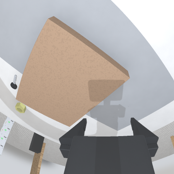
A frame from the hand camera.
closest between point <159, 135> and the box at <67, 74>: the box at <67, 74>
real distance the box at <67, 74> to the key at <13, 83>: 18.0 cm
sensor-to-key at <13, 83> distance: 29.5 cm
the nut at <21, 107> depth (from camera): 34.3 cm
